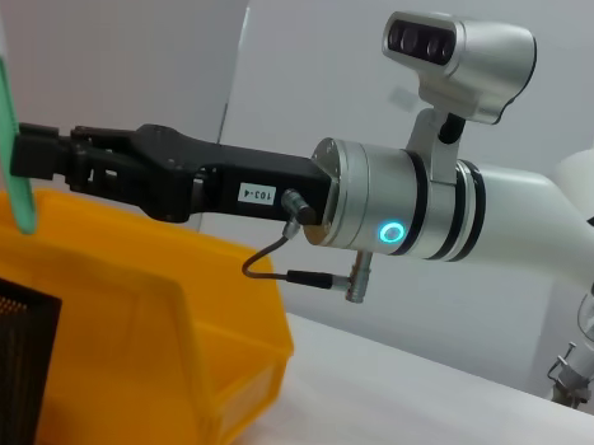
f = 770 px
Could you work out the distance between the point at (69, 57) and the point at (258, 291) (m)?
0.244
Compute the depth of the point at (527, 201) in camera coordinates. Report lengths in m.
0.498
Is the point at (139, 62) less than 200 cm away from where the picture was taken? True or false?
true
